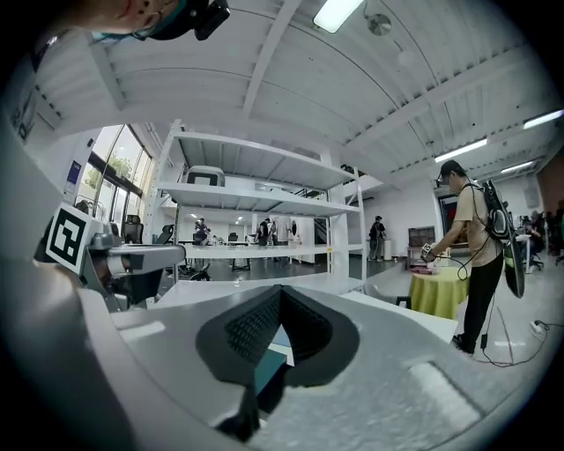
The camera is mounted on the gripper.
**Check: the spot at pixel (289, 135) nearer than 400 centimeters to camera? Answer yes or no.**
yes

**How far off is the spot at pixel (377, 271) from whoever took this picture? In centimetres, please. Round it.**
approx. 266 centimeters

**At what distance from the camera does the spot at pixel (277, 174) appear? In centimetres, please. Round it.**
approx. 147 centimeters

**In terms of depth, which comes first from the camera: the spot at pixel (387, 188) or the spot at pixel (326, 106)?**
the spot at pixel (326, 106)

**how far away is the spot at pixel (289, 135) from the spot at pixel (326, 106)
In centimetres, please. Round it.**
approx. 66 centimeters

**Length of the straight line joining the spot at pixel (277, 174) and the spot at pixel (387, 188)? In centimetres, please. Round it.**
approx. 423 centimeters

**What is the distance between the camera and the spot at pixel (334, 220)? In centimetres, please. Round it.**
approx. 183 centimeters

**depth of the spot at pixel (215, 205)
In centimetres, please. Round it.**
approx. 125 centimeters

